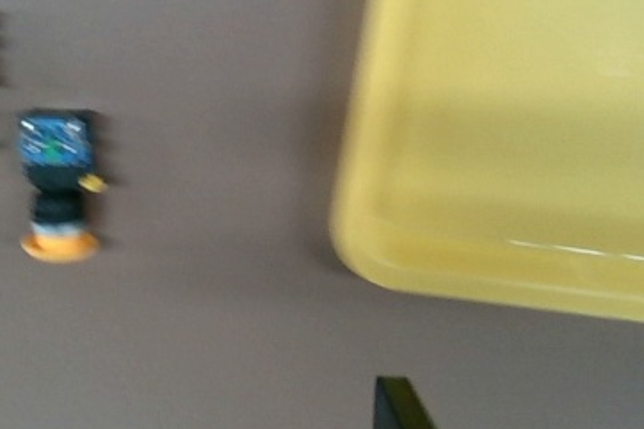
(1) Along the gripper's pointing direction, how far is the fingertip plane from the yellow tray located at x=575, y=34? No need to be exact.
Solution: Moving straight along its axis, the tool tip reaches the level of the yellow tray located at x=575, y=34 after 20 centimetres.
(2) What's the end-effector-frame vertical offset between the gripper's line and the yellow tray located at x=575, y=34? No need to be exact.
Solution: The up/down offset of the yellow tray located at x=575, y=34 from the tool axis, in the end effector's frame, is 9 centimetres up.
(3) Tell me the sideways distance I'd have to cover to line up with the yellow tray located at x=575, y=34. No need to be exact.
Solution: Taken left-right from the claw, the yellow tray located at x=575, y=34 is located 19 centimetres to the right.
